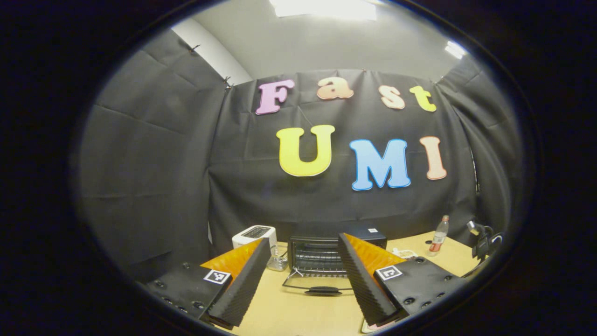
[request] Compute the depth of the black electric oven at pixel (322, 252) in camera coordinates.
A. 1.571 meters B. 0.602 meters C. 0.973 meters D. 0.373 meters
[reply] B.
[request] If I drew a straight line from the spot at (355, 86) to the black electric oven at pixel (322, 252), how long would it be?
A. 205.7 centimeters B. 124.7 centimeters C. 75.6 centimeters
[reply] B.
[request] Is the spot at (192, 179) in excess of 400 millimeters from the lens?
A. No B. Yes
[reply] B.
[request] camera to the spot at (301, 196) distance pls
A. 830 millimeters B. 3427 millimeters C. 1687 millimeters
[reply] A.
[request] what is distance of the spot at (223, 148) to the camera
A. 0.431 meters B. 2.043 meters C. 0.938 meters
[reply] C.
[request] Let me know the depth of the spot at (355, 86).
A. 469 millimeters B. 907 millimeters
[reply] B.
